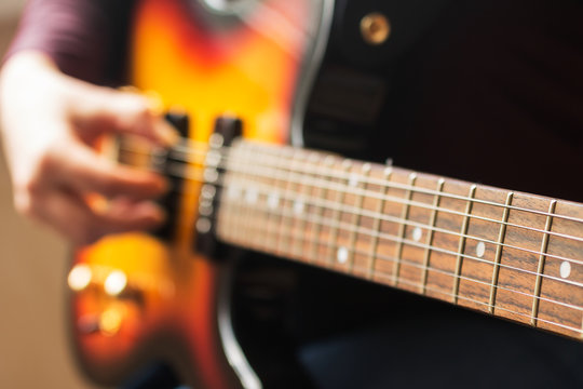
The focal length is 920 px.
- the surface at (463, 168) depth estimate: 46.5 centimeters
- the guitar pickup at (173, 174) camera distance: 61.1 centimeters
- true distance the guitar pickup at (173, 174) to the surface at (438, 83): 20.4 centimeters
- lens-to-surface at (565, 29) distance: 45.5 centimeters
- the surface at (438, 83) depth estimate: 48.7 centimeters
